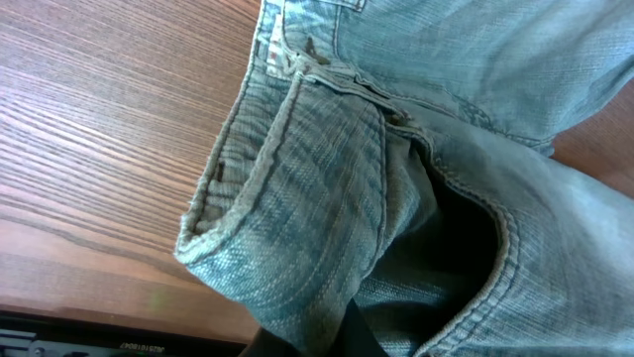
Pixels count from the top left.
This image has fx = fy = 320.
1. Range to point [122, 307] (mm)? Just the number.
342
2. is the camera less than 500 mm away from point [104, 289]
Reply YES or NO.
YES
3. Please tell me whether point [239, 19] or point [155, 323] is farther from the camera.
point [155, 323]
